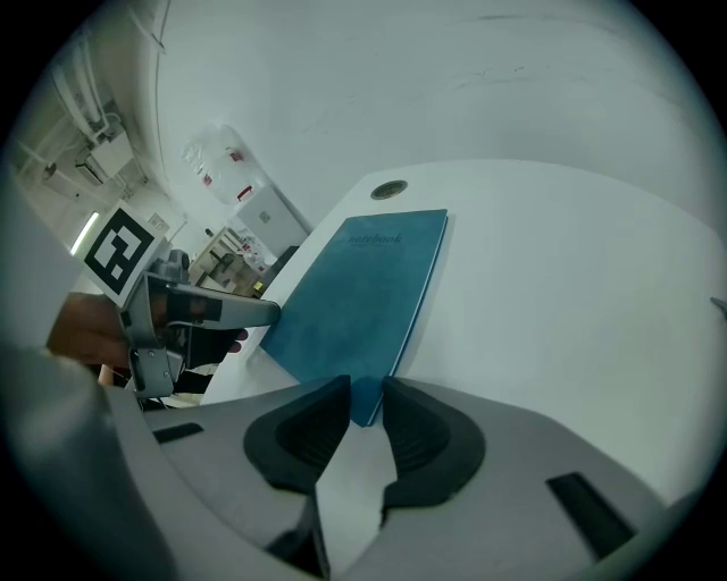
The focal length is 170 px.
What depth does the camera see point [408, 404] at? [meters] ~0.075 m.
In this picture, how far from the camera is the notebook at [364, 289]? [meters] ~0.155 m.
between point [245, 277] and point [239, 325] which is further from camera Point [245, 277].
